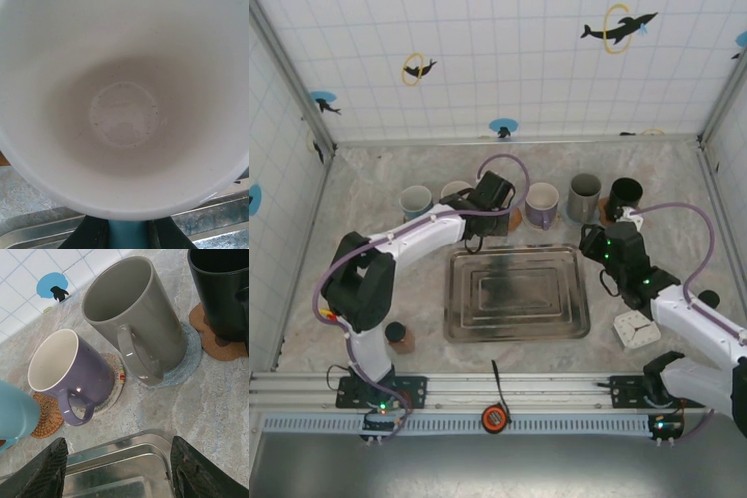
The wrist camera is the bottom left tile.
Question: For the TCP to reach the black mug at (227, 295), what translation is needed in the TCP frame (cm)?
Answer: Right: 9 centimeters; up: 6 centimeters; forward: 11 centimeters

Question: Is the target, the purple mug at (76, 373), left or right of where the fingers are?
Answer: Left

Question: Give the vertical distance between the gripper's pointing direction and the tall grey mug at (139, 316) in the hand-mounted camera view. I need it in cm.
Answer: Up: 4 centimeters

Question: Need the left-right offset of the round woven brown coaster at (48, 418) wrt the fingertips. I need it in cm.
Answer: Left: 12 centimeters

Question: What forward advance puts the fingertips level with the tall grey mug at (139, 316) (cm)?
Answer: 11 centimeters

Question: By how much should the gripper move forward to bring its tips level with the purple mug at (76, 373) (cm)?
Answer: 13 centimeters

